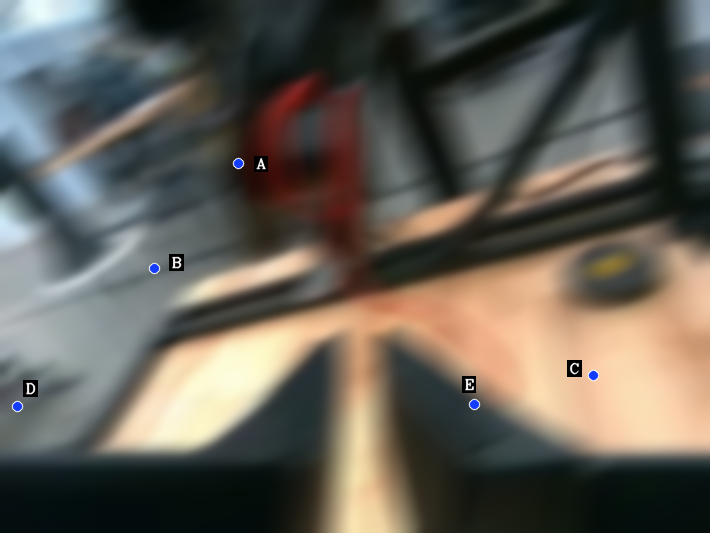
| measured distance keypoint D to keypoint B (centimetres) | 118 |
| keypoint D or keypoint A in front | keypoint A |
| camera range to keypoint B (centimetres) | 328 |
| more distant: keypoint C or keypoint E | keypoint C |
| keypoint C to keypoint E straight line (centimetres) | 39 |
